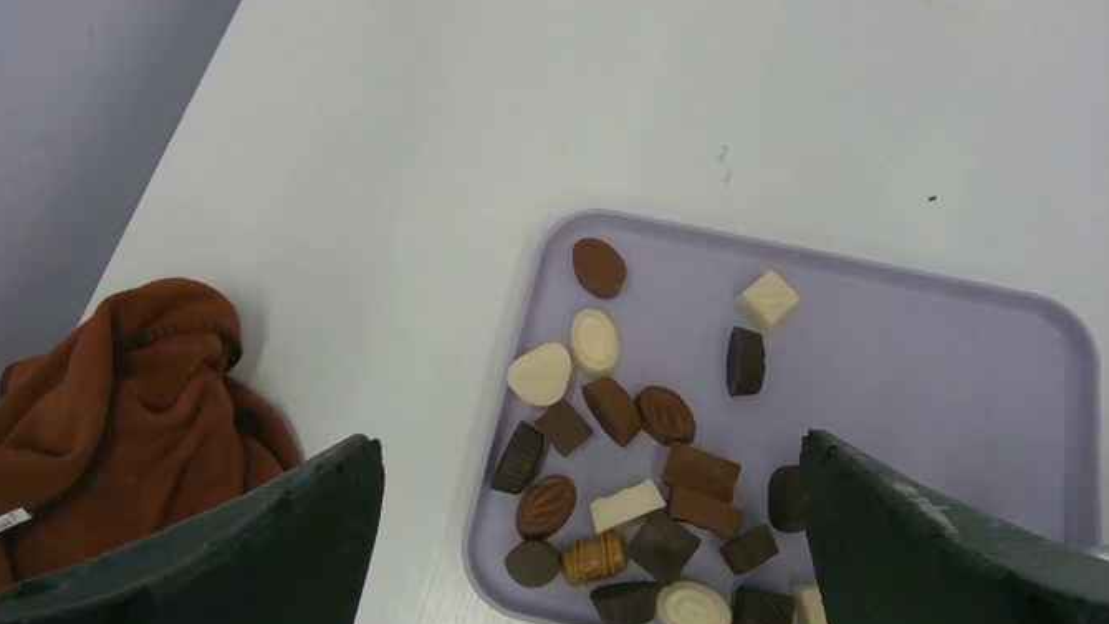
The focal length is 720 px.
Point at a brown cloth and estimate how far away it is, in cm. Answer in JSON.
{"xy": [121, 437], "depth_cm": 31.1}
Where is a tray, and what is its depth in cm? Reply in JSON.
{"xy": [936, 366], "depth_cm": 38.7}
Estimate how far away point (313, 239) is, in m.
0.41
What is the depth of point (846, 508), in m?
0.12
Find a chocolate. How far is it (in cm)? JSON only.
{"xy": [745, 369], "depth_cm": 36.7}
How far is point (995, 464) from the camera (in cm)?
37.0
